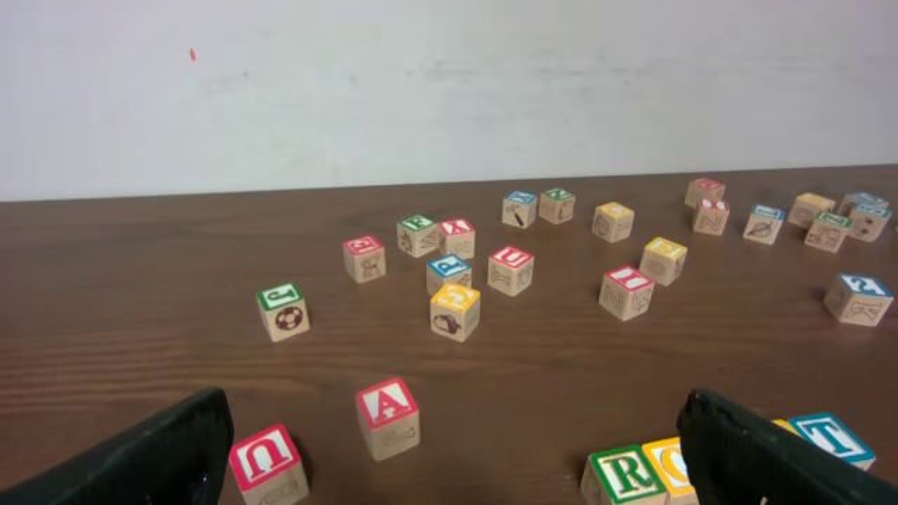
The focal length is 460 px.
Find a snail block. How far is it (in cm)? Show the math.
Position in the image: (453, 302)
Edge pixels: (452, 338), (457, 285)
Size in pixels = √((457 - 452)² + (338 - 285)²) = 53 px
True size ≈ 4.2 cm
Depth = focal length × true size / size in pixels = 460 × 4.2 / 53 = 36.5 cm
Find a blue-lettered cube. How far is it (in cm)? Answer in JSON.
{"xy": [821, 428], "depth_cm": 25.2}
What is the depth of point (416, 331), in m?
0.368
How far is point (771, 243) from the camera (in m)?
0.489
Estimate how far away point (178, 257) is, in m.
0.464
